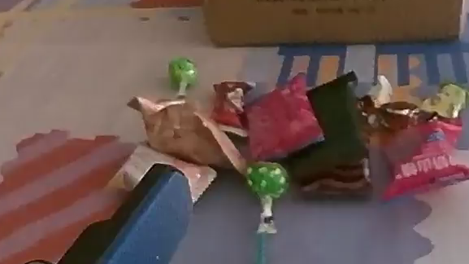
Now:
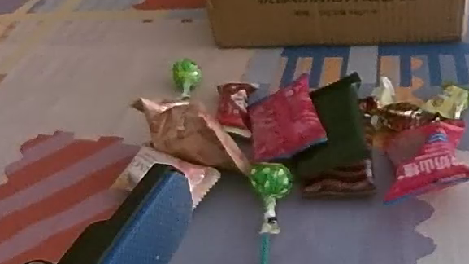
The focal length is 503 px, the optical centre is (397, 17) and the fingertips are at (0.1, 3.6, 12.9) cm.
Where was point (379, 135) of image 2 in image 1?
[376, 134]
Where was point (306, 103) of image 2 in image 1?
[303, 102]
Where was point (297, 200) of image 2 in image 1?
[293, 200]
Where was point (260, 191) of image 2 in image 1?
[256, 190]
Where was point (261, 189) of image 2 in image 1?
[257, 188]
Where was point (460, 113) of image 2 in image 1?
[458, 112]
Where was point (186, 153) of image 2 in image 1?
[182, 152]
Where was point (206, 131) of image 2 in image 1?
[202, 130]
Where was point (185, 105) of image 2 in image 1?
[181, 104]
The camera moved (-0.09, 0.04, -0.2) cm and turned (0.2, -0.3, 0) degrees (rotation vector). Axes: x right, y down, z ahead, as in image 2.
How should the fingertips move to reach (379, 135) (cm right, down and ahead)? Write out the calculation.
In image 1: (376, 134)
Lens distortion: small
Without the rotation = (376, 134) rotated by (-0.2, 0.3, 0) degrees = (379, 136)
Disparity in y = 136 - 135 = 1 px, too small to triangulate
Depth by eye ≈ 34.6 cm
Right of the camera ≈ -1.3 cm
Down from the camera ≈ 8.3 cm
From the fingertips = (right, down, depth) - fingertips = (-1.3, 8.3, 34.6) - (0.1, 3.6, 12.9) = (-1.4, 4.7, 21.7) cm
Would the fingertips close on that exact spot? no
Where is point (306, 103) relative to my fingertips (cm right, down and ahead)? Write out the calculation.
In image 1: (303, 102)
Lens distortion: small
Without the rotation = (303, 102) rotated by (-0.2, 0.3, 0) degrees = (306, 104)
Disparity in y = 104 - 103 = 1 px, too small to triangulate
Depth by eye ≈ 33.7 cm
Right of the camera ≈ -6.2 cm
Down from the camera ≈ 5.9 cm
From the fingertips = (right, down, depth) - fingertips = (-6.2, 5.9, 33.7) - (0.1, 3.6, 12.9) = (-6.3, 2.3, 20.8) cm
Would the fingertips close on that exact spot? no
